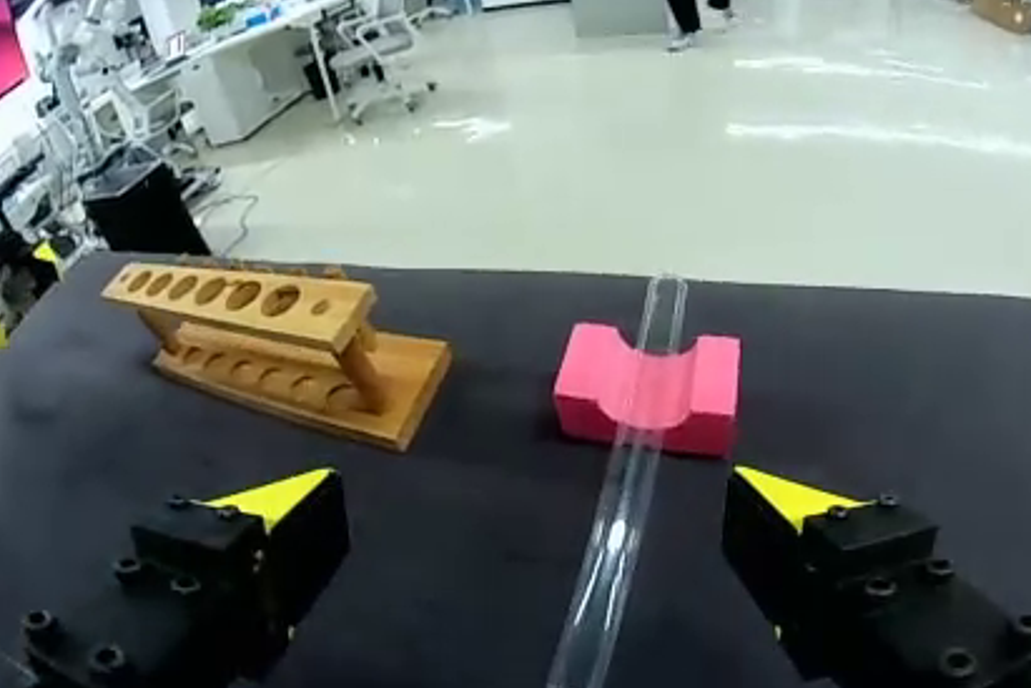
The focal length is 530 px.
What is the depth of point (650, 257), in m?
1.648
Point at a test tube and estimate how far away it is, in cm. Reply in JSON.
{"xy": [578, 671], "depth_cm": 16.4}
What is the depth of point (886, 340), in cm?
25.9
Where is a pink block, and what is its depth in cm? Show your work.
Location: (686, 390)
Endpoints: (558, 380), (735, 398)
Size in the image = sqrt((735 - 558)**2 + (398 - 380)**2) = 178 px
Actual size ~ 7.7 cm
Depth = focal length * actual size / size in the image = 530 * 7.7 / 178 = 22.9 cm
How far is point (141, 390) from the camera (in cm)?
31.6
